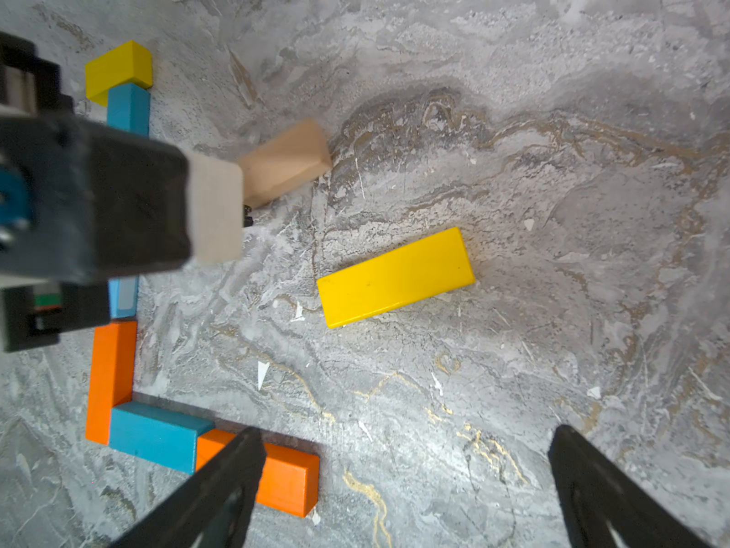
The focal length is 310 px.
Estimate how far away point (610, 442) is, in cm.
15.2
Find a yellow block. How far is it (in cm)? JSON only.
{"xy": [425, 269], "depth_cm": 17.0}
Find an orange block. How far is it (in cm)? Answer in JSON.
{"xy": [115, 335], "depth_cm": 24.3}
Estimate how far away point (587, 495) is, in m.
0.078
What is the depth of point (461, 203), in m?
0.180
